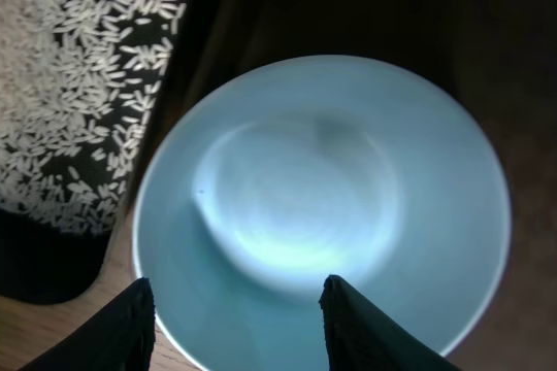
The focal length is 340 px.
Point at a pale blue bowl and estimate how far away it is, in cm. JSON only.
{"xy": [323, 174], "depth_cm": 14.8}
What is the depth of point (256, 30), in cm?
13.6
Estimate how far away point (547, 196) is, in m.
0.150
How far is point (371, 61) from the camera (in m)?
0.093
